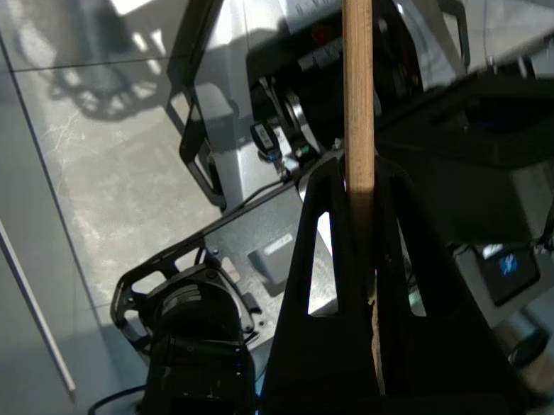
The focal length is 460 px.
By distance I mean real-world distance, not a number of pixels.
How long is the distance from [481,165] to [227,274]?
0.291 meters

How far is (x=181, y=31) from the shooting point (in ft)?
3.086

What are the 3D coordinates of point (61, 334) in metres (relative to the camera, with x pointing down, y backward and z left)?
(0.201, -0.767, 0.341)

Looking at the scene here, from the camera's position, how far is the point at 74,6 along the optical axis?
875 mm

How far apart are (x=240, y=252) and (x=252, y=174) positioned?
14.25 inches

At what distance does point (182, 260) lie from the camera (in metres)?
0.500

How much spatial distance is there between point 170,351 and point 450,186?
0.271 meters

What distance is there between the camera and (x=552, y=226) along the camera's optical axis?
0.289 m

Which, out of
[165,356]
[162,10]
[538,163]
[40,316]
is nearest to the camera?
[538,163]

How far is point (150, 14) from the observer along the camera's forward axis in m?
0.911

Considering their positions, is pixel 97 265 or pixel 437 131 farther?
pixel 97 265

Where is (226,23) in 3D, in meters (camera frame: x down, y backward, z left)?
(-0.276, -0.687, 0.075)

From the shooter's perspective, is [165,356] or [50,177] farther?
[50,177]

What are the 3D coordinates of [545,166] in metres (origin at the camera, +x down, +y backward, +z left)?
(-0.026, -0.272, -0.168)

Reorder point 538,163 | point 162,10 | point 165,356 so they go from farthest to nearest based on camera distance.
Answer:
point 162,10, point 165,356, point 538,163

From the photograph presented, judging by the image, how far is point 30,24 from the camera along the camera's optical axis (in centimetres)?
87.2

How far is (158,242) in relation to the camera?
1186mm

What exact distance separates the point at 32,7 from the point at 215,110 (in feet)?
1.320

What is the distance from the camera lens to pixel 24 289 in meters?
0.617

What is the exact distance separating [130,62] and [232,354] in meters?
0.732

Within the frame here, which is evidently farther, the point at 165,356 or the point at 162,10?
the point at 162,10

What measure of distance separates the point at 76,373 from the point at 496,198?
0.743 metres

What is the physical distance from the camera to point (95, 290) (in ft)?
3.916
